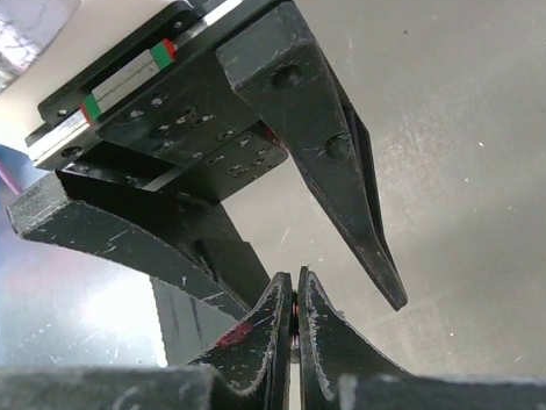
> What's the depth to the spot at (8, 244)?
approx. 75.0 cm
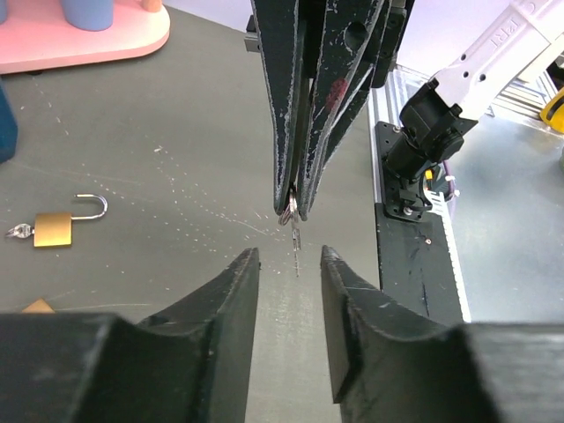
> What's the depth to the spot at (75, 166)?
approx. 39.5 cm
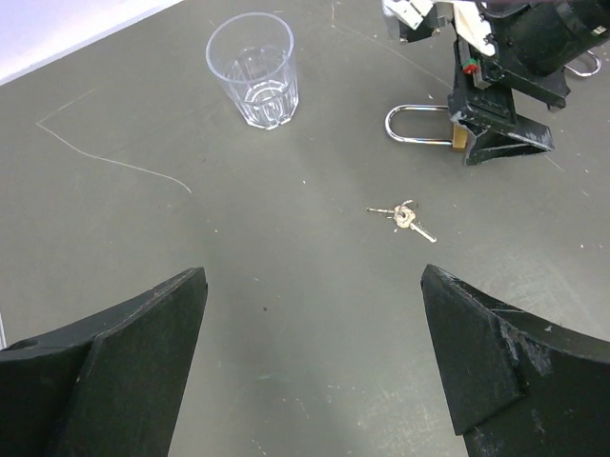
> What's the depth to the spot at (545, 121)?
approx. 38.2 cm
